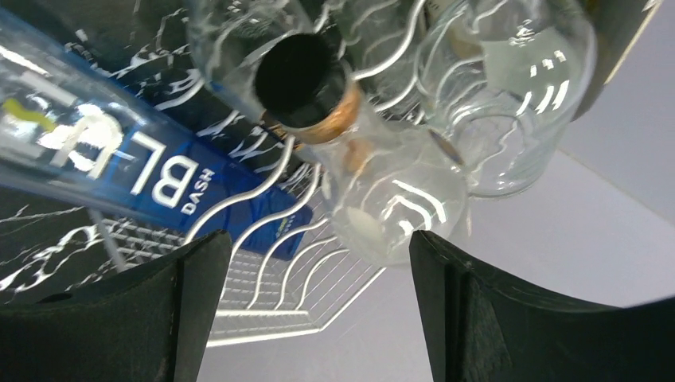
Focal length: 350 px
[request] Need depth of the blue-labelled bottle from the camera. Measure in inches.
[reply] 6.2 inches
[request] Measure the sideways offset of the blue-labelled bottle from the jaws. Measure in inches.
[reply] left 4.0 inches
